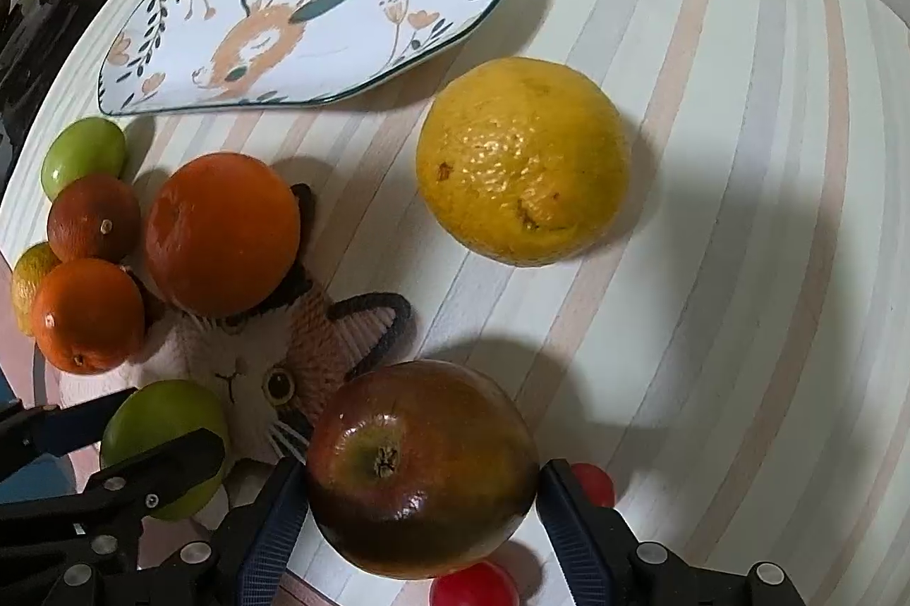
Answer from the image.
Query: After the yellow lemon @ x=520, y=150 and the green apple @ x=164, y=411 trade places, the green apple @ x=164, y=411 ends up on which side of where it started in the image, left or right?
Result: Right
Query: Suppose the yellow lemon is pushed on its left side, camera view. Does it slide toward the green apple @ x=164, y=411?
Result: No
Query: In a camera coordinate system whose z axis points into the scene, would the green apple @ x=164, y=411 sit at a lower z than the red apple @ x=422, y=459?
Result: No
Query: Ranked by vertical place in the image, with rank 1 nearest the top edge, which of the green apple @ x=164, y=411 or the yellow lemon has the higher-numbered rank?
Result: The green apple
Query: A robot must reject the incorrect claim about distance to the camera. Which does it reject: the yellow lemon is nearer or the green apple @ x=164, y=411 is nearer?
Result: The green apple is nearer
Query: Assuming x increases rightward, does the floral plate @ x=312, y=7 have a smaller x-coordinate than the image's centre pixel?
Result: Yes
